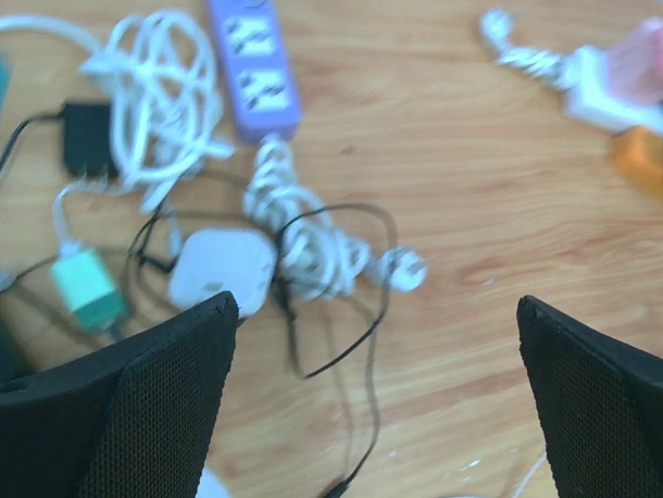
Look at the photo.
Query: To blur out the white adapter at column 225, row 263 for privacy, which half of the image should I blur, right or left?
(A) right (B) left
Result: B
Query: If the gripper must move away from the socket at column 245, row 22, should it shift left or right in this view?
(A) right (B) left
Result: A
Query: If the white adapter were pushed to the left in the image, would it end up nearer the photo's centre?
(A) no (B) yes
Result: A
